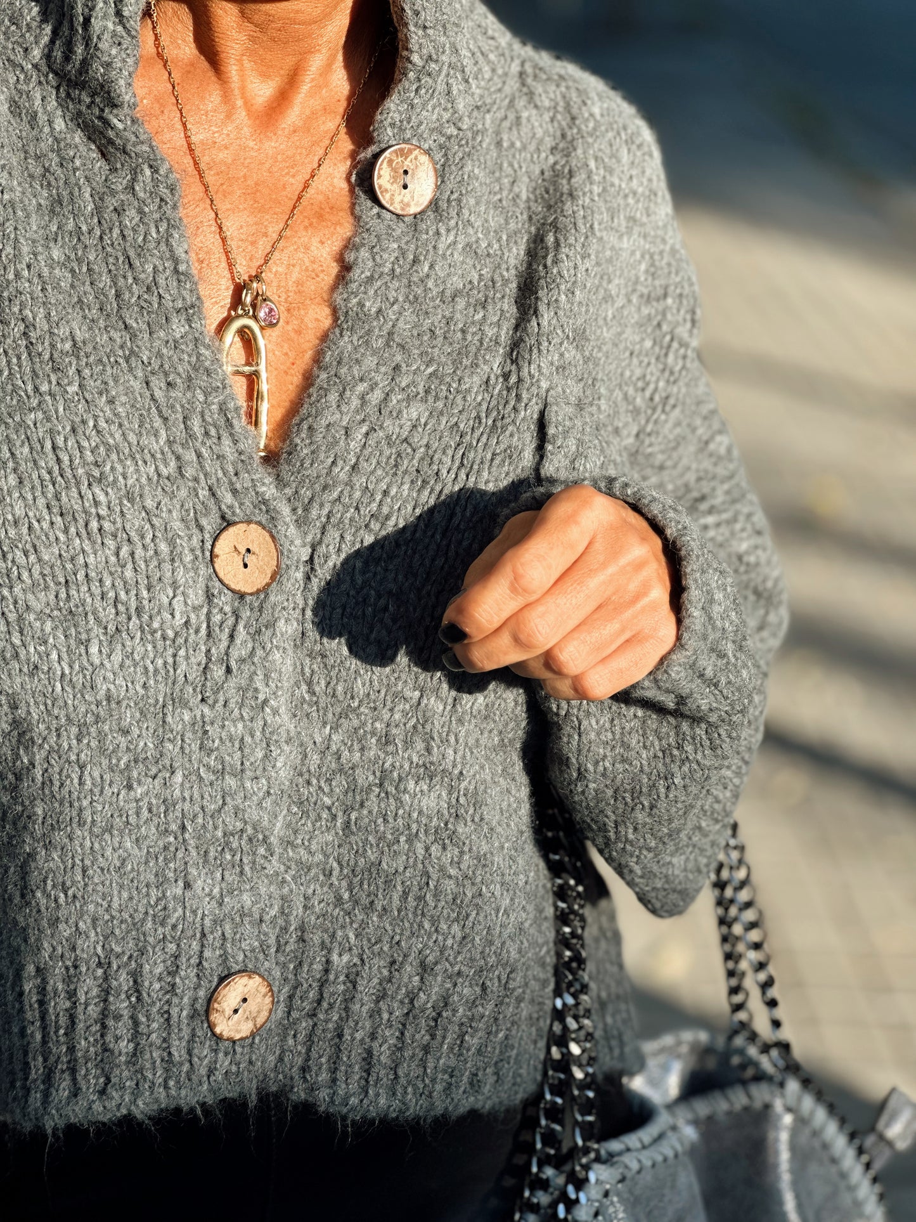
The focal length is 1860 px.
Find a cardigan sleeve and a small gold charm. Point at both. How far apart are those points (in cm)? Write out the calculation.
Cardigan sleeve: at (729, 591), depth ≈ 87.7 cm
Small gold charm: at (254, 367), depth ≈ 86.6 cm
Gap across the image ≈ 24.7 cm
Depth gap = 87.7 - 86.6 = 1.1 cm
Straight-line distance = √(gap across the image² + depth gap²) = √(24.7² + 1.1²) = 24.7 cm
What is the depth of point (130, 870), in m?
0.826
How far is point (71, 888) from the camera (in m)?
0.821
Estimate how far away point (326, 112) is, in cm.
91.4
